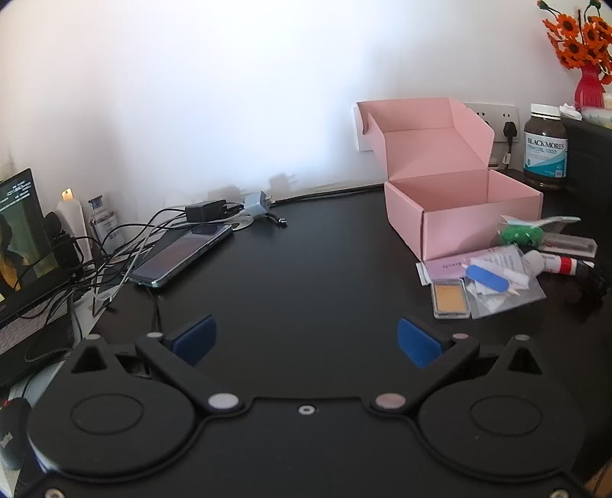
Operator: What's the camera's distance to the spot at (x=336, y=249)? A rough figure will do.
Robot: About 0.34 m
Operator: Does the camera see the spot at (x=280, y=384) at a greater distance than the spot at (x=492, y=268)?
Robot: No
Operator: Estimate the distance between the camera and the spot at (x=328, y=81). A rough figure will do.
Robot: About 0.47 m
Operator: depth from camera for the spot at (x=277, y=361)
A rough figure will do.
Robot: About 0.20 m
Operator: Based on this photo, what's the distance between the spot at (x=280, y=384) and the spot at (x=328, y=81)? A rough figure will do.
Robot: About 0.51 m
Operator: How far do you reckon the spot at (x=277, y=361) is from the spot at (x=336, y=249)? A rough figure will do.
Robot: About 0.17 m
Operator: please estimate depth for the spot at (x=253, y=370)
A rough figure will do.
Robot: About 0.20 m
